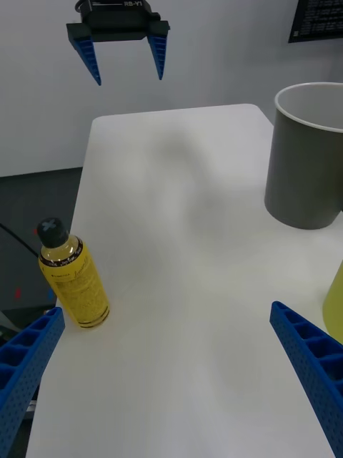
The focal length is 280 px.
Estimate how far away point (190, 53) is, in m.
1.63
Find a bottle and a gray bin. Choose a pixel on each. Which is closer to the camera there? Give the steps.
Bottle: at (71, 283), depth ≈ 35.6 cm
Gray bin: at (304, 172), depth ≈ 48.6 cm
Compare the depths: 35.6 < 48.6
Closer to the camera: bottle
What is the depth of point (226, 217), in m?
0.62
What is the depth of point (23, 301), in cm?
133.8
